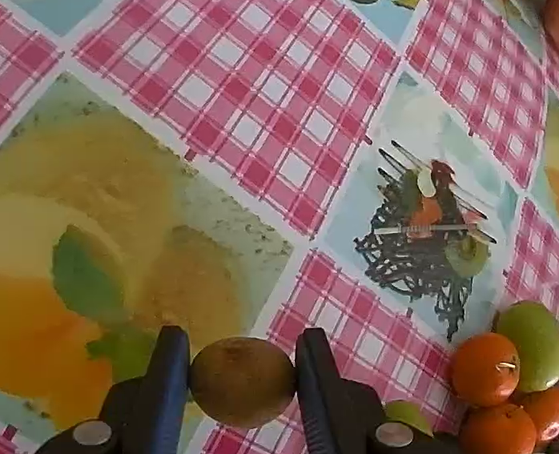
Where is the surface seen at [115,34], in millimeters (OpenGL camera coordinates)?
(-64, 77, -178)

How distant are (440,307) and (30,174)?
19.6cm

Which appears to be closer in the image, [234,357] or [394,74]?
[234,357]

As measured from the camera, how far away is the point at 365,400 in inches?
3.61

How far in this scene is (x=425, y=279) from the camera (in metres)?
0.23

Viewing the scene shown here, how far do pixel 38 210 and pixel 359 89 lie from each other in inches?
6.34

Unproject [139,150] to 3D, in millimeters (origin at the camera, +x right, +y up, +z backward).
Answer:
(-51, 28, -175)

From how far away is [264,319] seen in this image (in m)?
0.19

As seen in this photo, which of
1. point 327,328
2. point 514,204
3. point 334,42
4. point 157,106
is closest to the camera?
point 157,106

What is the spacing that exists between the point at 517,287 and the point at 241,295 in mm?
184

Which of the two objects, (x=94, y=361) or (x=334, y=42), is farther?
(x=334, y=42)

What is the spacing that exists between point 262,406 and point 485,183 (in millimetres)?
220

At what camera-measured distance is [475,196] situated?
26.8 cm

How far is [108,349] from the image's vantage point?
156 mm

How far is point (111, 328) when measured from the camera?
15.8 cm

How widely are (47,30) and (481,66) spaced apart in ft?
0.86

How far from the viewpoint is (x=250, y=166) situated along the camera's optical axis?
0.20 m

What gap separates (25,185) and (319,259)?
11.9 centimetres

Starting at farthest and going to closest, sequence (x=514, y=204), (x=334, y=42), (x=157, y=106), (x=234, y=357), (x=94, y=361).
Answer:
1. (x=514, y=204)
2. (x=334, y=42)
3. (x=157, y=106)
4. (x=94, y=361)
5. (x=234, y=357)

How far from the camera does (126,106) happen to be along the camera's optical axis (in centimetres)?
17.5

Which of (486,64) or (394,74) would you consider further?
(486,64)

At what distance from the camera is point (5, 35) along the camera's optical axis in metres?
0.15

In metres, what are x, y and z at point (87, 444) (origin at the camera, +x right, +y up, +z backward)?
(-0.030, -0.036, -0.070)
